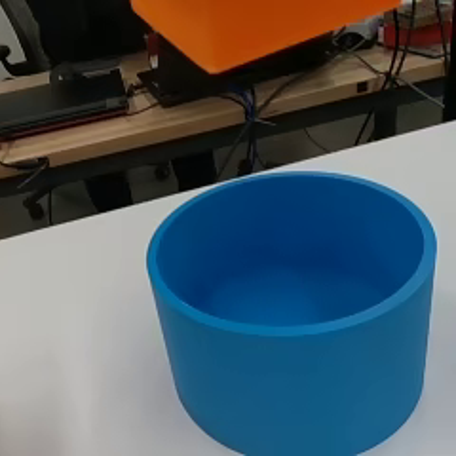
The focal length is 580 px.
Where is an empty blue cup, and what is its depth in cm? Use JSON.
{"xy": [293, 304], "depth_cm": 43.2}
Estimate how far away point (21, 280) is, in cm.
52.8
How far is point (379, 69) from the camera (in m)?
1.109
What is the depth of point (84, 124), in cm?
114.4
